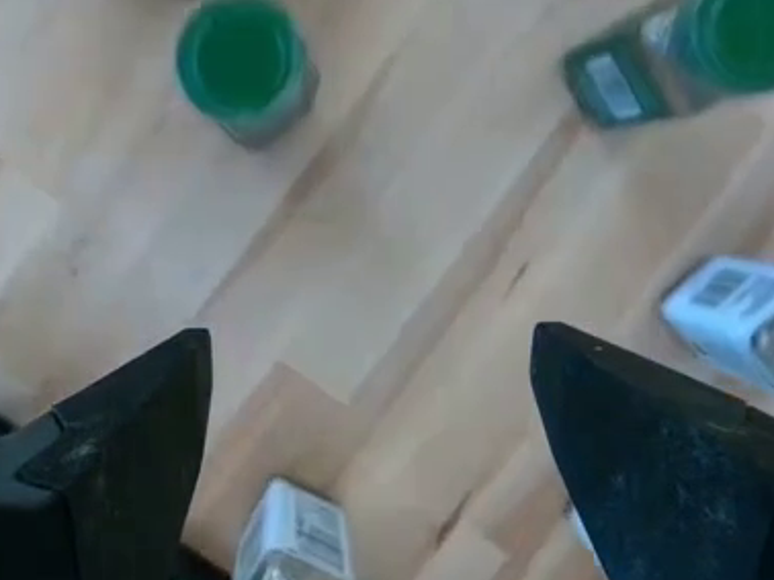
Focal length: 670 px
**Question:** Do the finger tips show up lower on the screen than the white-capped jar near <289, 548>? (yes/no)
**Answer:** No.

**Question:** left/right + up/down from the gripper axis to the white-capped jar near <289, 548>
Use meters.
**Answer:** It's 0.016 meters to the left and 0.162 meters down in the gripper's frame.

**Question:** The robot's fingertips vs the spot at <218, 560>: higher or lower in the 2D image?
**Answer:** In the 2D image, the robot's fingertips appear higher than the spot at <218, 560>.

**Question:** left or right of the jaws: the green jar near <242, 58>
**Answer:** That's left.

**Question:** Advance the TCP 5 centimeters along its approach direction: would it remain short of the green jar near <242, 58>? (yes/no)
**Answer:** yes

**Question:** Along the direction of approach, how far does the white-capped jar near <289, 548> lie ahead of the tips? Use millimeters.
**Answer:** Roughly 118 millimeters ahead of the tips.

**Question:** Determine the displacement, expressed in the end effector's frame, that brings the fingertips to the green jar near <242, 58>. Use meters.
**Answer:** The fingertips will meet the green jar near <242, 58> after a gripper-frame move of 0.031 meters to the left, 0.035 meters up and 0.128 meters forward.

